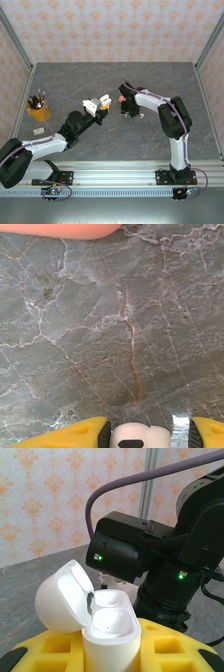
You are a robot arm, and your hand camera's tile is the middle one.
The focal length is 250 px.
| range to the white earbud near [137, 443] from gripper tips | 0.011 m |
